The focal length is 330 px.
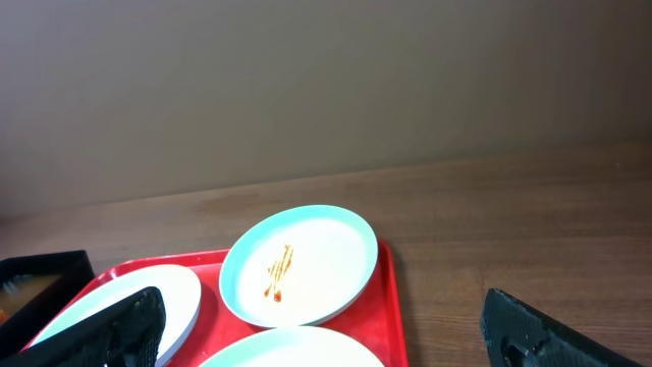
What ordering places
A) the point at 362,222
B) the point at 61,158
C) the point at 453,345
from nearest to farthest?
1. the point at 453,345
2. the point at 362,222
3. the point at 61,158

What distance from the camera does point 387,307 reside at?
1.057 ft

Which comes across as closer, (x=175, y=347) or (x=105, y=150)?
(x=175, y=347)

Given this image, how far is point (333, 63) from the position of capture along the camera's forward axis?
0.557 m

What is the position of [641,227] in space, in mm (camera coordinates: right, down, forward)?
(340, 49, 350)

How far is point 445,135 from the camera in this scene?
1.916 feet

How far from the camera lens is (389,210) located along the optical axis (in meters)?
0.486

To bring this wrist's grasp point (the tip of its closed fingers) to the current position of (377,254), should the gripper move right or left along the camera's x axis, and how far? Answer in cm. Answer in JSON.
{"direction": "right", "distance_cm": 5.9}

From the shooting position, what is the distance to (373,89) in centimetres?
56.7

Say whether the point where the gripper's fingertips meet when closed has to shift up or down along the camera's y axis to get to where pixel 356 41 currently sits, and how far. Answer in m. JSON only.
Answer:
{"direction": "up", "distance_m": 0.264}

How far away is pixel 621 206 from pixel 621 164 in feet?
0.401

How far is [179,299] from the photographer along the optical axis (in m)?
0.385

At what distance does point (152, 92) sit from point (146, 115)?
0.053m

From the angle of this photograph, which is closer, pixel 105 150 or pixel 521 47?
pixel 521 47

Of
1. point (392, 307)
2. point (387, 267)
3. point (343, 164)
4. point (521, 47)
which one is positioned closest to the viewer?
point (392, 307)

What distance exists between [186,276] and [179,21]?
430mm

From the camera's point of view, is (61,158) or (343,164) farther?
(61,158)

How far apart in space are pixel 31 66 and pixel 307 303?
2.378 feet

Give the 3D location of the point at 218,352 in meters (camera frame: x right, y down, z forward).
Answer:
(-0.091, 0.149, 0.288)

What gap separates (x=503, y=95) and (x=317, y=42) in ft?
1.047

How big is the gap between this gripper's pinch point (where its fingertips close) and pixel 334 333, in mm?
210

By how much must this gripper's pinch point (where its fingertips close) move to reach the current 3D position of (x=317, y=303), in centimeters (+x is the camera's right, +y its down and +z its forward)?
(-0.6, 9.0, 24.5)

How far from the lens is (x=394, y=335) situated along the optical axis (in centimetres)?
28.9

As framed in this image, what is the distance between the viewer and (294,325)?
30.7 cm

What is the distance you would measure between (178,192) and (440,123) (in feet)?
1.836

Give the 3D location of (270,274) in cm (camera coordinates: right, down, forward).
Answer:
(-6.2, 11.0, 39.2)

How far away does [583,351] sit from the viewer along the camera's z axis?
0.060 metres
